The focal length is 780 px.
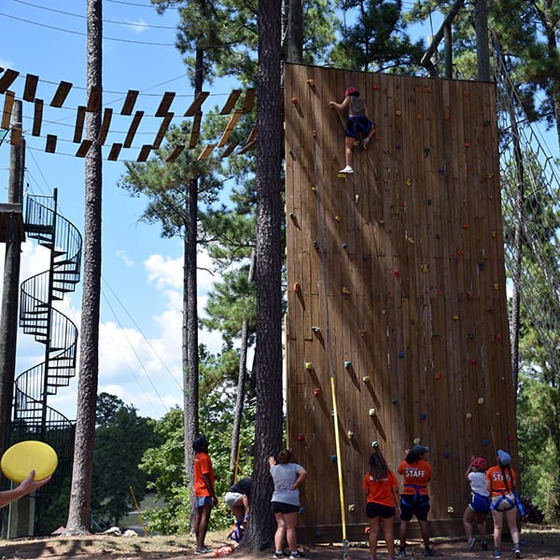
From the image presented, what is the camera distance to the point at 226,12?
1964 cm

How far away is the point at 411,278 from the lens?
35.0ft

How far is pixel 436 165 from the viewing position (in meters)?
11.1

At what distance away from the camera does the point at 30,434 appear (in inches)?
575

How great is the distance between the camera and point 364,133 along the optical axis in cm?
1069

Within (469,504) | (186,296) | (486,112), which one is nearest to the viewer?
(469,504)

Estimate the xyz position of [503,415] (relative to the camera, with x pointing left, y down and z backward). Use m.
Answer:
(-3.06, 1.86, -10.65)

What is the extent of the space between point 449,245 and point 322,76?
295cm

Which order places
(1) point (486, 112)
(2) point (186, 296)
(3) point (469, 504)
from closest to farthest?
(3) point (469, 504), (1) point (486, 112), (2) point (186, 296)

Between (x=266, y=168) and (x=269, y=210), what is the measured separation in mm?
564

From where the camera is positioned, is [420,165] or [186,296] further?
[186,296]

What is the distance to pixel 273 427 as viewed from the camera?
9414 mm

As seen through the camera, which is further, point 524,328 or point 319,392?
point 524,328

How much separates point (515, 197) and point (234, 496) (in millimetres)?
6484

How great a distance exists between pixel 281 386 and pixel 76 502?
13.1 feet

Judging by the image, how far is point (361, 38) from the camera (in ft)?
60.0

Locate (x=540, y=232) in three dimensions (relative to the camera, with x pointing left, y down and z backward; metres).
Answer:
(-4.81, -0.87, -14.34)

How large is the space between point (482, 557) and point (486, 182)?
5190 millimetres

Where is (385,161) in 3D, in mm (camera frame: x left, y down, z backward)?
(-1462, -1656, -10828)

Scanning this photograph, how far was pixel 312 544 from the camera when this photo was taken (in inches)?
375

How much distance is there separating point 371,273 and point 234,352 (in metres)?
15.3

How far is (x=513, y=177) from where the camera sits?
13289 millimetres
